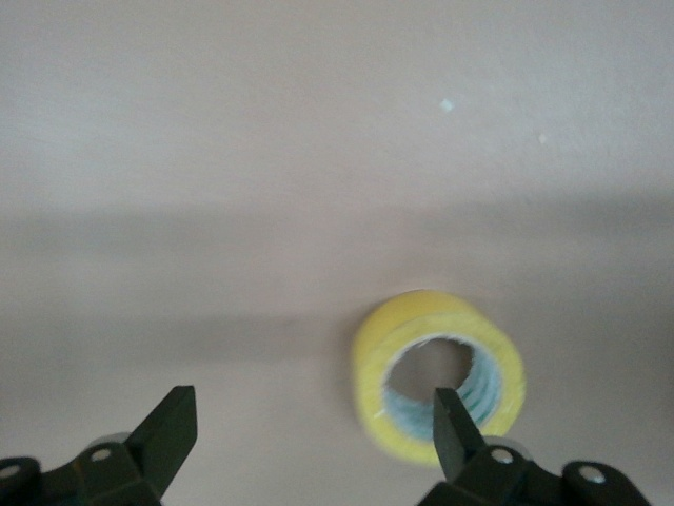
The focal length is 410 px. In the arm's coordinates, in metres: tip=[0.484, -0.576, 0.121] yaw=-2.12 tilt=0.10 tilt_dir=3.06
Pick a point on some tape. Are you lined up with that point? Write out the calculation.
Tape: pixel (413, 318)
Spot straight below the gripper: (317, 311)
Error right in the picture ~ 0.060 m
Error up in the picture ~ 0.007 m
Picture right, in the arm's axes = (cos(yaw), sin(yaw)) = (cos(-2.12), sin(-2.12)) = (-0.522, -0.853)
Picture up, in the arm's axes = (-sin(yaw), cos(yaw)) = (0.853, -0.522)
Move = error right * picture right + error up * picture up = 0.060 * (-0.522, -0.853) + 0.007 * (0.853, -0.522) = (-0.025, -0.055) m
New position = tip + move = (0.484, -0.576) + (-0.025, -0.055) = (0.459, -0.631) m
Distance to move = sqrt((-0.025)**2 + (-0.055)**2) = 0.060 m
Lined up (within 0.02 m)? 0.060 >= 0.02, so no
